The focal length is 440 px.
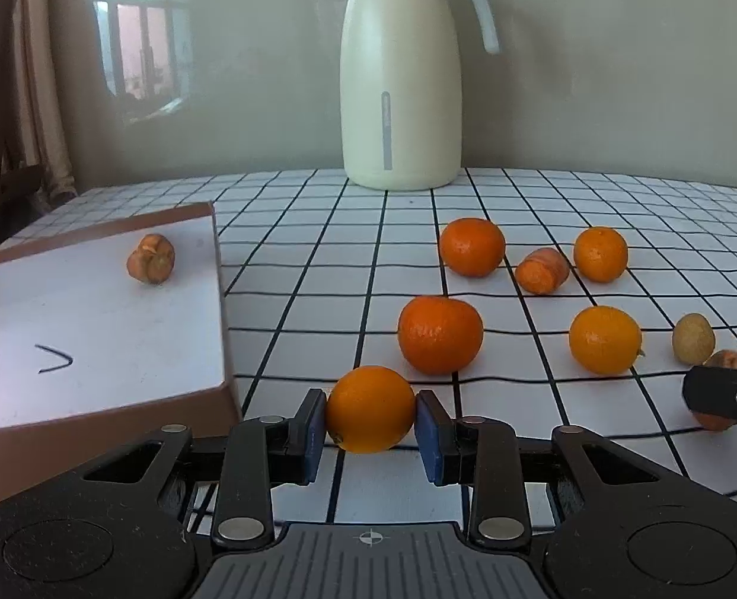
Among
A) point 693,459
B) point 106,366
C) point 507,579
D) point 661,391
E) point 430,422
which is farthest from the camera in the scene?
point 106,366

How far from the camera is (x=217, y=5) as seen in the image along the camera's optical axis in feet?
1.571

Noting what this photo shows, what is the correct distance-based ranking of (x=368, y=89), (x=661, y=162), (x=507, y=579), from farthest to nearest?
(x=661, y=162)
(x=368, y=89)
(x=507, y=579)

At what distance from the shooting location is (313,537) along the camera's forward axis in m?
0.059

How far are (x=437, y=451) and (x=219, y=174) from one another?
1.930ft

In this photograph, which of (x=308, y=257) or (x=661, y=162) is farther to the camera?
(x=661, y=162)

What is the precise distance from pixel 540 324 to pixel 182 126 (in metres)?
0.559

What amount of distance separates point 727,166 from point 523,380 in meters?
0.623

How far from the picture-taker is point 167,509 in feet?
0.227

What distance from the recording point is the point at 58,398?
0.188m

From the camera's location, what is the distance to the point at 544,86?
1.626 feet

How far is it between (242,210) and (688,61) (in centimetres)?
63.2

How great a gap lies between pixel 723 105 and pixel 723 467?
0.618 meters

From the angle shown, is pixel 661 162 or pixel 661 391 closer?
pixel 661 391

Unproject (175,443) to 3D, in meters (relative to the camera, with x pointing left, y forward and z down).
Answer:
(0.041, 0.085, 0.031)

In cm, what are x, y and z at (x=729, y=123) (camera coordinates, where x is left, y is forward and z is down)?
(-55.0, 46.6, -26.7)

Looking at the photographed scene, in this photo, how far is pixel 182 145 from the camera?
58.1 centimetres

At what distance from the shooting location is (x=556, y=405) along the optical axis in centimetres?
18.0

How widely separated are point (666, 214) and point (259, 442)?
463mm

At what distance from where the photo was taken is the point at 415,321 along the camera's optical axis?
0.192m

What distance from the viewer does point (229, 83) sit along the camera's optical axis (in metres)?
0.534

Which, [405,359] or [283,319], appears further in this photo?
[283,319]

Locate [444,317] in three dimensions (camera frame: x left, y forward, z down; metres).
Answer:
(-0.033, 0.190, 0.008)
